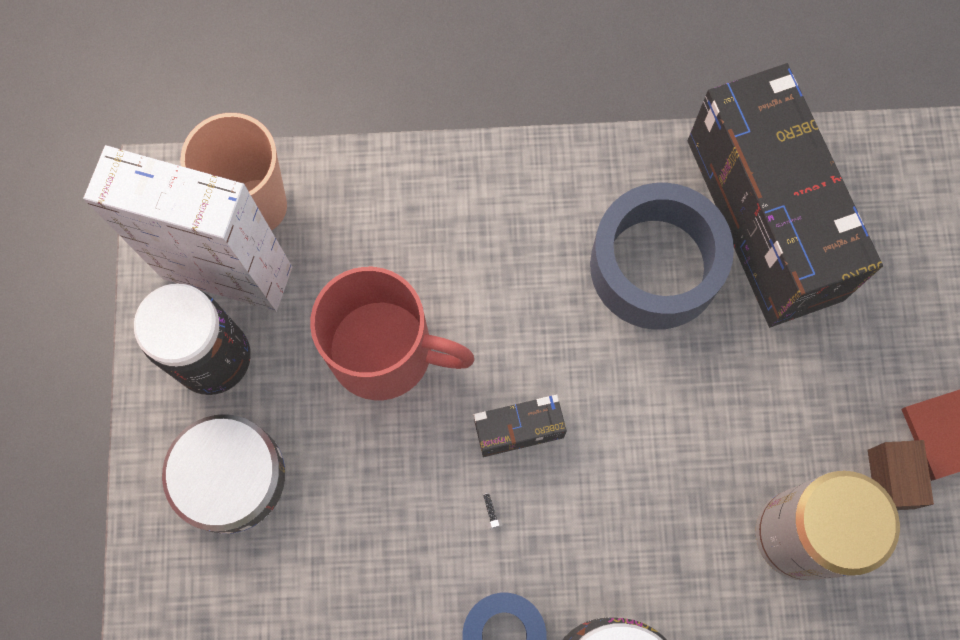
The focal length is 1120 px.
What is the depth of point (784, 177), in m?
0.80
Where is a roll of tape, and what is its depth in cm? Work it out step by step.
Pixel: (676, 213)
Edge pixels: (627, 322), (693, 190)
Size in the image = sqrt((693 - 627)^2 + (322 - 190)^2) = 148 px
True size: about 11.2 cm
Depth = focal length * true size / size in the image = 1120 * 11.2 / 148 = 84.8 cm
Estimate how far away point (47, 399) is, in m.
1.58
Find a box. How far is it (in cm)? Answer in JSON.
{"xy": [190, 227], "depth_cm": 70.4}
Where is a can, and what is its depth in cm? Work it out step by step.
Pixel: (223, 474)
Edge pixels: (170, 447), (277, 501)
Size in the image = sqrt((277 - 170)^2 + (501 - 447)^2) = 120 px
True size: about 8.7 cm
Depth = focal length * true size / size in the image = 1120 * 8.7 / 120 = 81.2 cm
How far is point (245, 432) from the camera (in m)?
0.82
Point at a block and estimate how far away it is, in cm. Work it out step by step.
Pixel: (902, 473)
Edge pixels: (895, 442), (905, 509)
Size in the image = sqrt((905 - 895)^2 + (509 - 442)^2) = 68 px
True size: about 4.7 cm
Depth = focal length * true size / size in the image = 1120 * 4.7 / 68 = 77.4 cm
